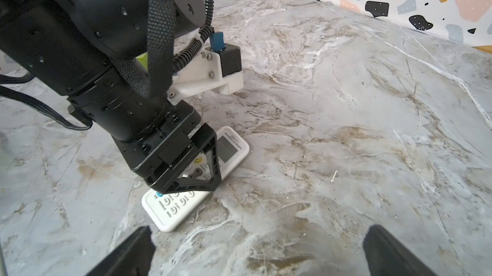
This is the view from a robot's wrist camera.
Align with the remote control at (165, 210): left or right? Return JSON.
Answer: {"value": "left"}
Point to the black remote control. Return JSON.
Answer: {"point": null}
